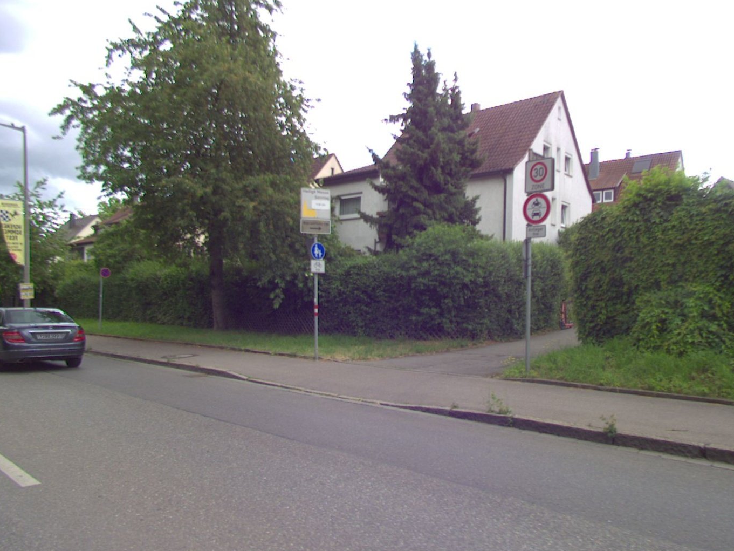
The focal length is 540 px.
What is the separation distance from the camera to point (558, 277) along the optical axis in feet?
66.4

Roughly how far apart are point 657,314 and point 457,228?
10177 millimetres

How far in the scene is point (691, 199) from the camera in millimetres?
10328

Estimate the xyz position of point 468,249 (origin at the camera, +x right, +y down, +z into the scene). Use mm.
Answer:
(3042, -751, 15815)

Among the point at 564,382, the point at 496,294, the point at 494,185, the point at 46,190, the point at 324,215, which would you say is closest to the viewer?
the point at 564,382

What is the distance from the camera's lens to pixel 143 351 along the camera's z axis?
55.4 feet

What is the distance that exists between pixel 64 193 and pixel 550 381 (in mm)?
38455

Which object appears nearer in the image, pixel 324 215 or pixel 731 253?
pixel 731 253

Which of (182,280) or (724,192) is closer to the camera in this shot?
(724,192)

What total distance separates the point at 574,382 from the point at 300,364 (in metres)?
6.54

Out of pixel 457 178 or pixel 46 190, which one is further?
pixel 46 190

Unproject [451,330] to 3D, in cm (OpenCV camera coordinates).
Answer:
(264, 164, 1649)

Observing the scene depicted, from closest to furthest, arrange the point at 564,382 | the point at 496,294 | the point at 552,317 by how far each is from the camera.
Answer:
the point at 564,382 < the point at 496,294 < the point at 552,317

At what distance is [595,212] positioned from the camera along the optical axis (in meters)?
12.6

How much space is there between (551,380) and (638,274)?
11.4 ft

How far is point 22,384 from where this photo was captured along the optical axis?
34.7 ft

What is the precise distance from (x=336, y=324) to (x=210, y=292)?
8454 millimetres

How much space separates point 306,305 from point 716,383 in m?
13.8

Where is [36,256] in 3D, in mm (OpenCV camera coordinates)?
(-22358, -1200, 38335)

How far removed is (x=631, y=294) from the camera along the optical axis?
11.2m

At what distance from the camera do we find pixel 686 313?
928 cm

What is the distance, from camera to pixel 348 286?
57.6ft

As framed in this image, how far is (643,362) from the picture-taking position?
29.3ft
